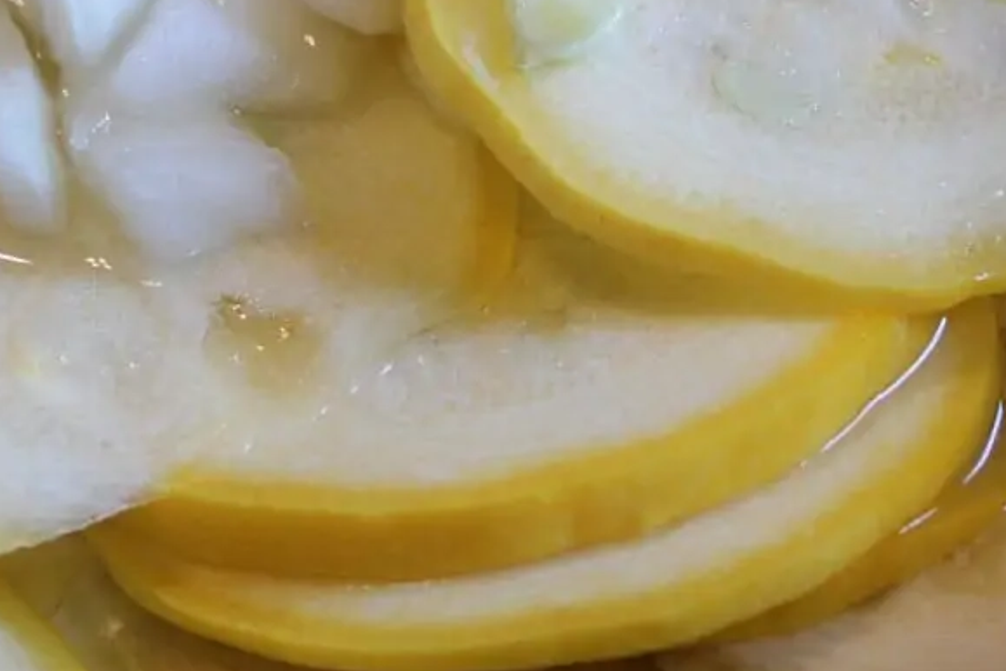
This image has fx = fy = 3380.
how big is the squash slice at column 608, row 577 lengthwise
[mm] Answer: Approx. 58mm
